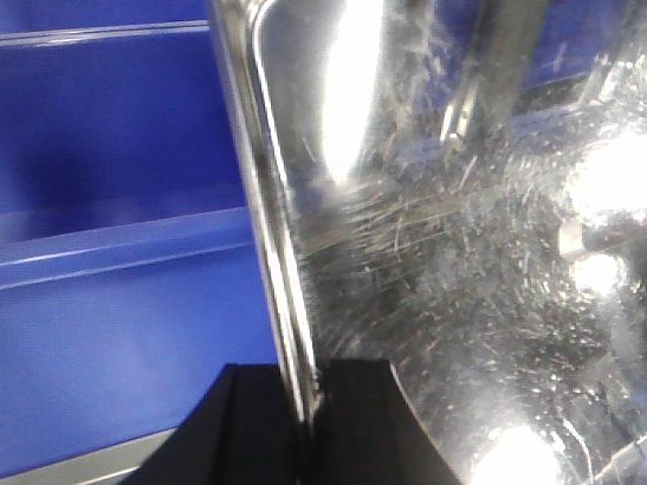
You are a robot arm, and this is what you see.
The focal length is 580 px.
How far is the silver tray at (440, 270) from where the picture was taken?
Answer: About 6.0 inches
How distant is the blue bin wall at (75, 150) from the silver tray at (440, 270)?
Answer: About 18.4 inches
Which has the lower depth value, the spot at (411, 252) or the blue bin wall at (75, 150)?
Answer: The spot at (411, 252)
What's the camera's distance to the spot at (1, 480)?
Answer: About 13.7 inches
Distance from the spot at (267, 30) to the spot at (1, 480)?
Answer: About 13.4 inches
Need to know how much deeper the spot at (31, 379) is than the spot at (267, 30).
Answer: About 7.1 inches
